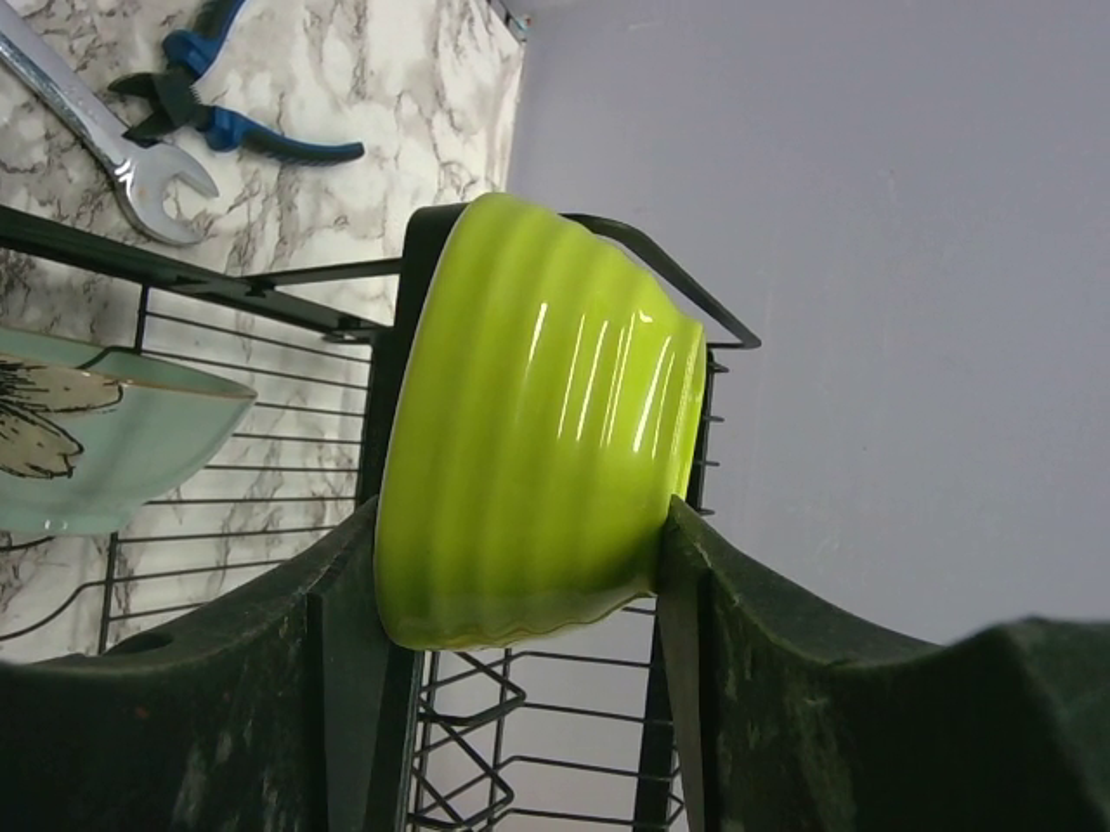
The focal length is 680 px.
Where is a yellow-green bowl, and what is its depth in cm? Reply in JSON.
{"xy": [545, 429], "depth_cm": 11.9}
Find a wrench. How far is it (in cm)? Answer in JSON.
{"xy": [141, 172], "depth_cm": 32.4}
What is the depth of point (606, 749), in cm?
47.5
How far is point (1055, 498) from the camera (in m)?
0.391
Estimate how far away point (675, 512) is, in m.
0.129
